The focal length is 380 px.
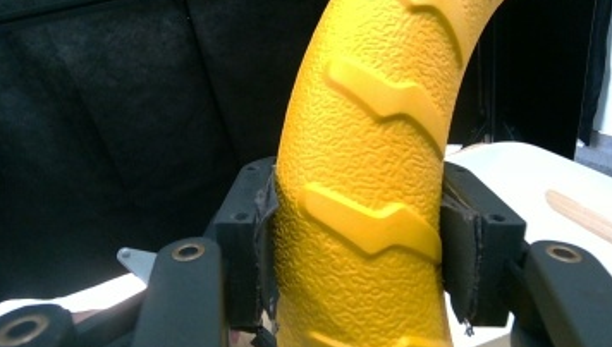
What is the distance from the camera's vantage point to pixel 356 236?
75 mm

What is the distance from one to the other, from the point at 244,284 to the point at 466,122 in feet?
5.302

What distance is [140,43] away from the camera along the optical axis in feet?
3.553

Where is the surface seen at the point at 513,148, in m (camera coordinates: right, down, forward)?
(0.209, -0.025, 0.367)

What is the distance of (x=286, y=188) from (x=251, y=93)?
1.225 meters

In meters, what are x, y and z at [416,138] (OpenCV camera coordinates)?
(0.023, -0.007, 0.076)

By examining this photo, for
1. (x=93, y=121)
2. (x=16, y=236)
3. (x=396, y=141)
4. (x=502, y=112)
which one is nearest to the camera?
(x=396, y=141)

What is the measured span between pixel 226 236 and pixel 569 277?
6.1 cm

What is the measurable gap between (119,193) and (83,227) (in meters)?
0.165

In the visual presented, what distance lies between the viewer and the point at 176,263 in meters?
0.068

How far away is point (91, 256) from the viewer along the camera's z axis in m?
1.278

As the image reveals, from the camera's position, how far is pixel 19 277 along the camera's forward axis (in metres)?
1.256

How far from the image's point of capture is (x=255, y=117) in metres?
1.298

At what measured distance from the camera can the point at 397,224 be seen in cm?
7.5

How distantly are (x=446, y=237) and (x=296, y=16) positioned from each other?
1242mm

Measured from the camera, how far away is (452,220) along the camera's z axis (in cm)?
7.9

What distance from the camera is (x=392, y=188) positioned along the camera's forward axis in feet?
0.248

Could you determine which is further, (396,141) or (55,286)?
(55,286)

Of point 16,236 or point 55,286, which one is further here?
point 55,286

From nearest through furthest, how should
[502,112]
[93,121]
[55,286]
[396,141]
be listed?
[396,141] → [93,121] → [55,286] → [502,112]

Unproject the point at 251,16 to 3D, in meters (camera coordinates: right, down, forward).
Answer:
(-0.168, -0.492, 1.163)

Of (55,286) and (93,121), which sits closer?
(93,121)

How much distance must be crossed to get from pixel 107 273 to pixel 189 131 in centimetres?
58.2
